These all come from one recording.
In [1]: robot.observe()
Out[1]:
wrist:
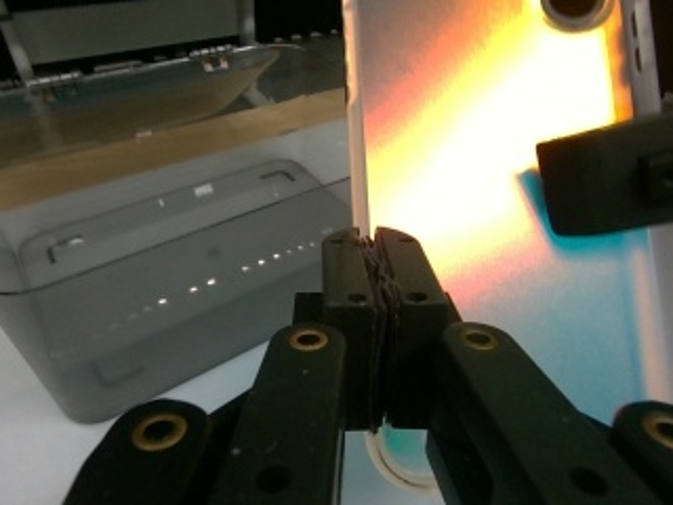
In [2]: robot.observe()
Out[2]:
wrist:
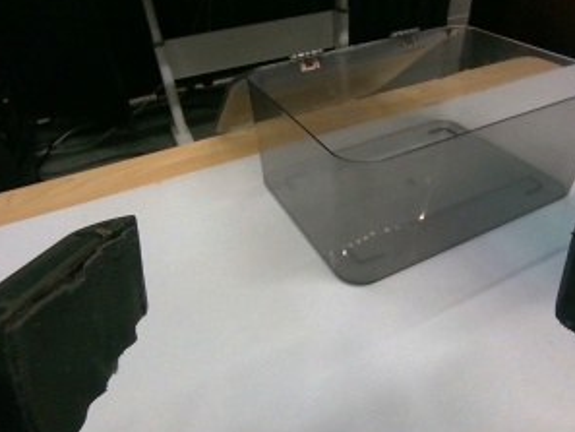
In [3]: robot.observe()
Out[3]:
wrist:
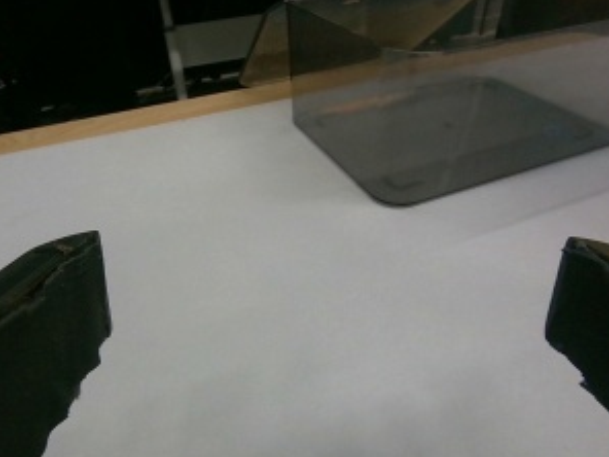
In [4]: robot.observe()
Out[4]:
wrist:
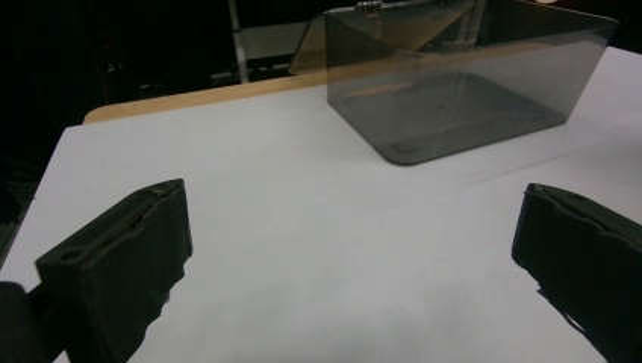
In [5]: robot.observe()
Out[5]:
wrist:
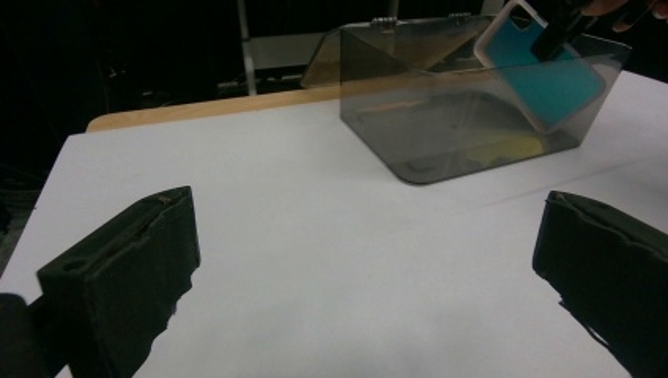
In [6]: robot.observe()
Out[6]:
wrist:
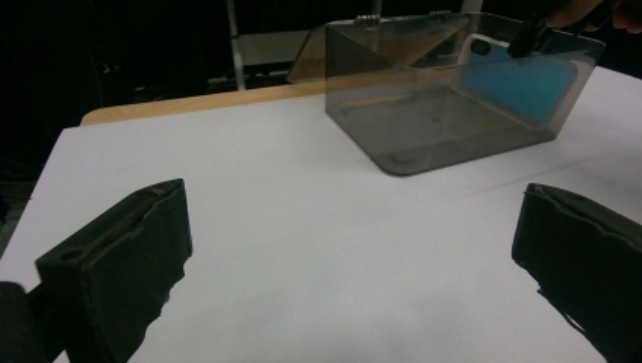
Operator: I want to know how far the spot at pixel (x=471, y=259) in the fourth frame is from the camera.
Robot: 0.212 m, roughly.
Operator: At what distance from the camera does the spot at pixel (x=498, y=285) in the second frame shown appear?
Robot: The spot at pixel (x=498, y=285) in the second frame shown sits about 0.272 m away.
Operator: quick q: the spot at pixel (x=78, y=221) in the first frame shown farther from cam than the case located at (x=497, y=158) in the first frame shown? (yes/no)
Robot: yes
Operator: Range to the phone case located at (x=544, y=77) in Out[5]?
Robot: Somewhere near 0.280 m.
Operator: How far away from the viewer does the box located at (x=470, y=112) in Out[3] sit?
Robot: Depth: 0.269 m.
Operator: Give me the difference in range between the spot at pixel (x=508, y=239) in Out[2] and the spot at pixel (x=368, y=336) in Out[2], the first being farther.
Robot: Looks like 0.053 m.
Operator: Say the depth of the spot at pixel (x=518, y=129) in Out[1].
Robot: 0.131 m or so.
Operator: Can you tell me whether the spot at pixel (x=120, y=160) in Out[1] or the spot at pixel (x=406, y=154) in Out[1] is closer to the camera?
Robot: It's the spot at pixel (x=406, y=154) in Out[1].
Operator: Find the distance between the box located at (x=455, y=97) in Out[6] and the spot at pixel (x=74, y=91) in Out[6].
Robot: ~1.326 m
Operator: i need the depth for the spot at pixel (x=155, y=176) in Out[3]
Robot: I'd say 0.330 m.
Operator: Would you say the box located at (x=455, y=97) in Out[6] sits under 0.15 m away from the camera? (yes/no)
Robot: no
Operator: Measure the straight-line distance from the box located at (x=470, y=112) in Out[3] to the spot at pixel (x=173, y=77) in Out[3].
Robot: About 1.561 m apart.
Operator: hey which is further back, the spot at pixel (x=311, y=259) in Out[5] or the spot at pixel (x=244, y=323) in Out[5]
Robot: The spot at pixel (x=311, y=259) in Out[5] is deeper.
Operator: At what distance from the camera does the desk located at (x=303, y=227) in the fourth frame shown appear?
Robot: That's 0.237 m.
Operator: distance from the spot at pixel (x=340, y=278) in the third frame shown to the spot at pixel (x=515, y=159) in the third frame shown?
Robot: ~0.160 m
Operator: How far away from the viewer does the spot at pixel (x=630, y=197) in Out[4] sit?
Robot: Estimated at 0.256 m.
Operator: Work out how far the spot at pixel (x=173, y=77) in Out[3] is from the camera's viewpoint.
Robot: It's 1.633 m away.
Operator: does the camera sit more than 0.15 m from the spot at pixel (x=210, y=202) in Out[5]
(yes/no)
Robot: yes
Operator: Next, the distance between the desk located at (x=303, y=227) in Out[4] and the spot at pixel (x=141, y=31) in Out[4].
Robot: Estimated: 1.713 m.
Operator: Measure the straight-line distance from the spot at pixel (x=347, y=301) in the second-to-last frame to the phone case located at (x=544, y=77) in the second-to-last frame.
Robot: That's roughly 0.242 m.
